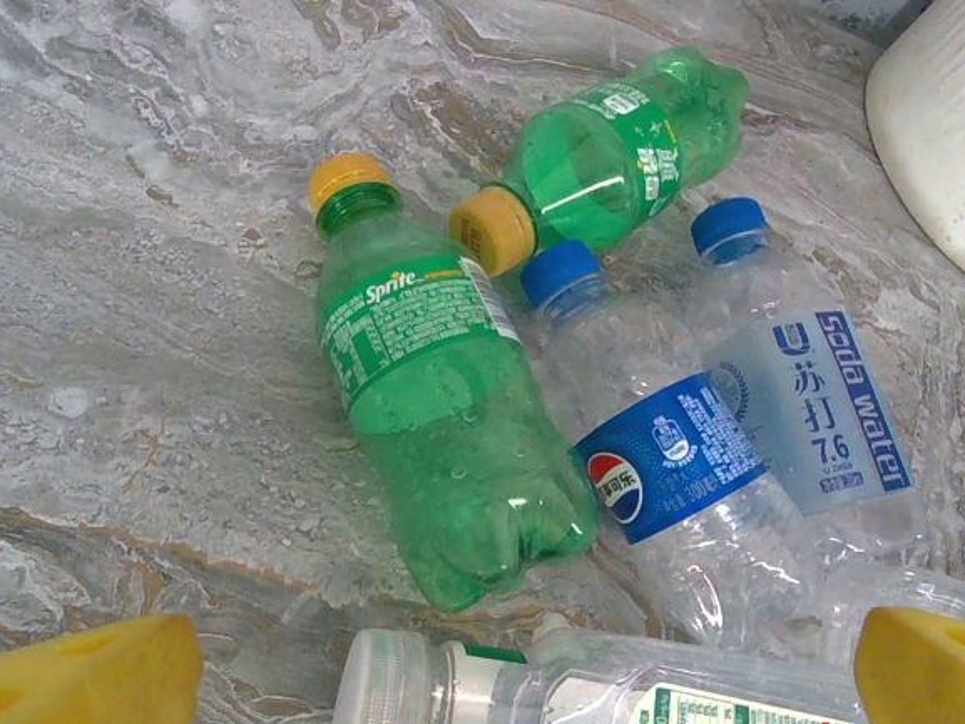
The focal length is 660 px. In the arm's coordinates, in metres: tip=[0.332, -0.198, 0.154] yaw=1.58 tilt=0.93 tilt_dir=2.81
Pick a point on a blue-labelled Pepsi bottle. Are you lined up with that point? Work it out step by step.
Blue-labelled Pepsi bottle: at (674, 455)
Spot straight below the gripper: (383, 666)
Offset right in the picture ≈ 0.089 m
Offset up in the picture ≈ 0.065 m
Picture right, in the arm's axes = (cos(yaw), sin(yaw)) = (cos(1.58), sin(1.58)) = (-0.009, 1.000)
Picture up, in the arm's axes = (-sin(yaw), cos(yaw)) = (-1.000, -0.009)
Move = offset right * picture right + offset up * picture up = 0.089 * (-0.009, 1.000) + 0.065 * (-1.000, -0.009) = (-0.066, 0.088) m
New position = tip + move = (0.332, -0.198) + (-0.066, 0.088) = (0.266, -0.110) m
Distance to move = sqrt((-0.066)^2 + 0.088^2) = 0.110 m
Lined up (within 0.02 m)? 0.110 >= 0.02, so no
